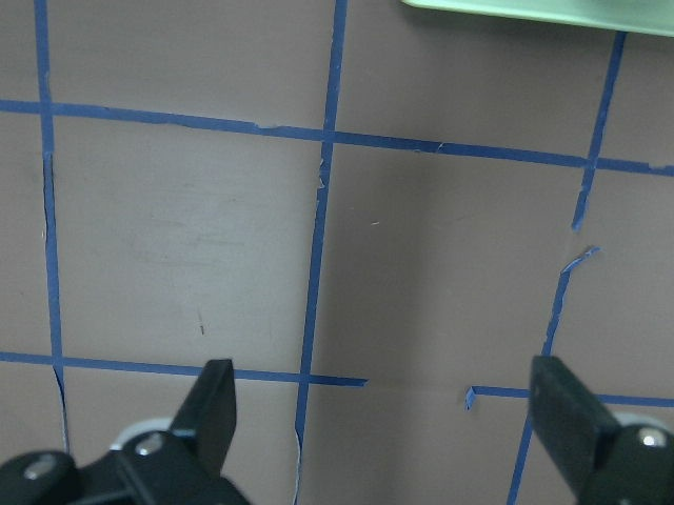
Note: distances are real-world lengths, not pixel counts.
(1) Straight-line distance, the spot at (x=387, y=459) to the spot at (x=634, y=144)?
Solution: around 39.0 centimeters
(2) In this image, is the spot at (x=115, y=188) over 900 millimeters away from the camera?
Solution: nope
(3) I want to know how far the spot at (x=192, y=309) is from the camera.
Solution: around 46.2 centimeters
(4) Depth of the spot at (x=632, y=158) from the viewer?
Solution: around 44.6 centimeters
